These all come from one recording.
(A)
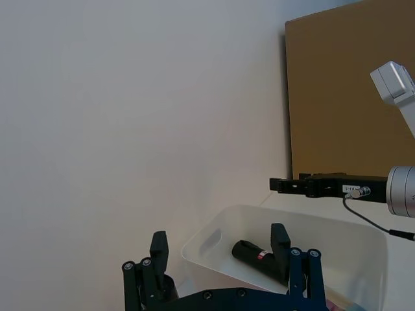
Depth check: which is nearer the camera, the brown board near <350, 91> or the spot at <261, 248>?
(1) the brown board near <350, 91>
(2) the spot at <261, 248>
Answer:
(2)
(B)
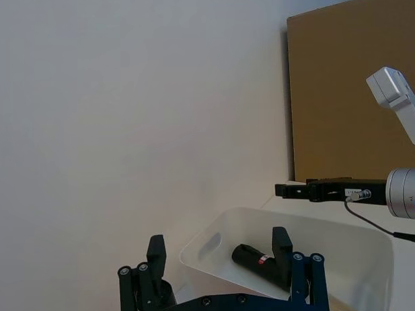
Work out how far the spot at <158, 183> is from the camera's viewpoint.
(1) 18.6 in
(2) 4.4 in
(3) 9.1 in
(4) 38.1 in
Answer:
(1)
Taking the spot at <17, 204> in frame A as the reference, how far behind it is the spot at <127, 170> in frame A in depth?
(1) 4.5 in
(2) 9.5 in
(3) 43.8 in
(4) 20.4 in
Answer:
(1)
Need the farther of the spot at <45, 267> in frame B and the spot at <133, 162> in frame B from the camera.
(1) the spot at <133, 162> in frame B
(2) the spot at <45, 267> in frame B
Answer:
(1)
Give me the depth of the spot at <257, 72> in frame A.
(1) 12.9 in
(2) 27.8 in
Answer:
(2)
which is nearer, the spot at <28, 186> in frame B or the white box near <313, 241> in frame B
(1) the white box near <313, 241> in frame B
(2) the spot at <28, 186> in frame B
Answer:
(2)
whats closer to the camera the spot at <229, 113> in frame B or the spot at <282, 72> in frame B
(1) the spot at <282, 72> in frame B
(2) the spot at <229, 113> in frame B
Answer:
(2)
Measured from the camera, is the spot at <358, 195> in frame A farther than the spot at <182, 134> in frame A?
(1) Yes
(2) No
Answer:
(2)
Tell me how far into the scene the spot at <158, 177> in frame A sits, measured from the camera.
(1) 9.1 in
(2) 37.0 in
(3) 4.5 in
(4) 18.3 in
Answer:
(4)
